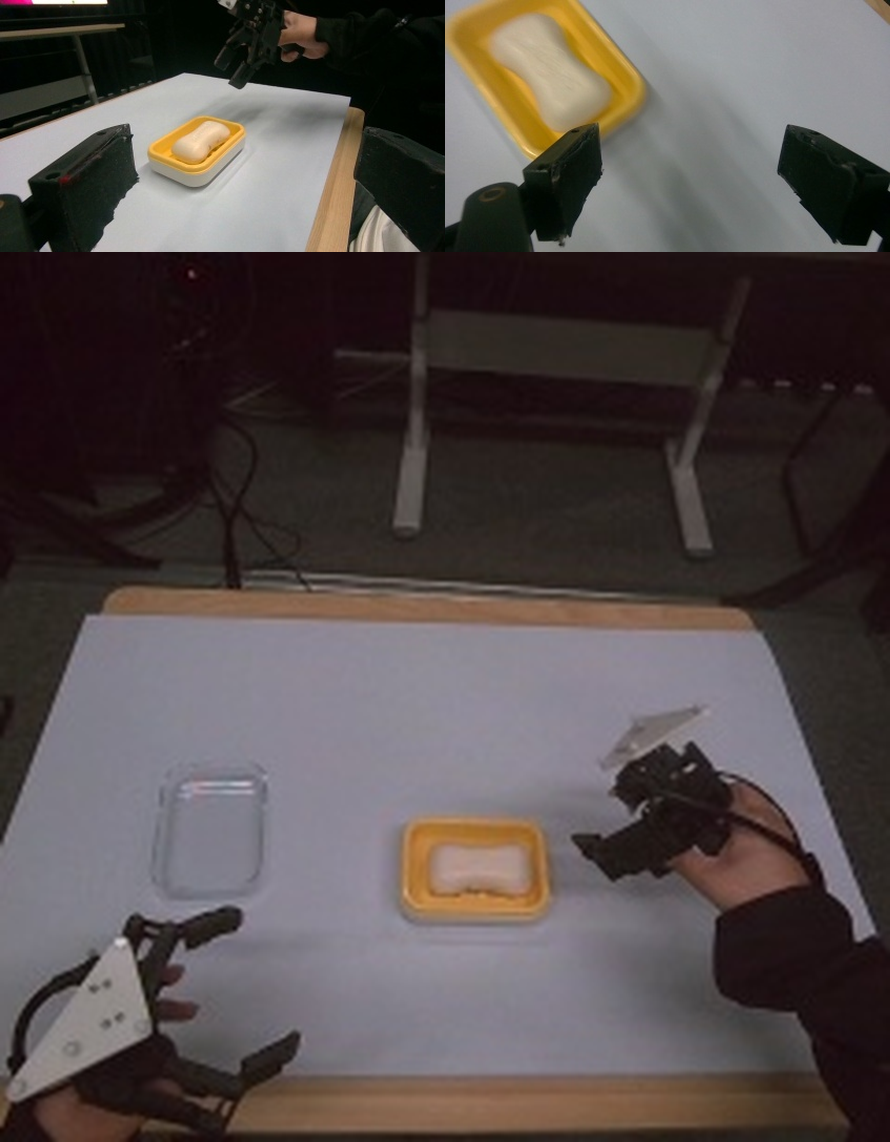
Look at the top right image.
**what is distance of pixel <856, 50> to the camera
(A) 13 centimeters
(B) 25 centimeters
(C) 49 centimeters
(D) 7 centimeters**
B

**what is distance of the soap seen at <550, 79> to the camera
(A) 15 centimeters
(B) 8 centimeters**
A

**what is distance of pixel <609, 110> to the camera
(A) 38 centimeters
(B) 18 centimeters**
B

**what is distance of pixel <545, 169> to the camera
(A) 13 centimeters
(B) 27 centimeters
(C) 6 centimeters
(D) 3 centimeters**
C

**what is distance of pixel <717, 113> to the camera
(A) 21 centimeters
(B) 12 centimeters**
A

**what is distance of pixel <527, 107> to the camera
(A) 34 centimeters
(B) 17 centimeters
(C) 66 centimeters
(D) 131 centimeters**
B

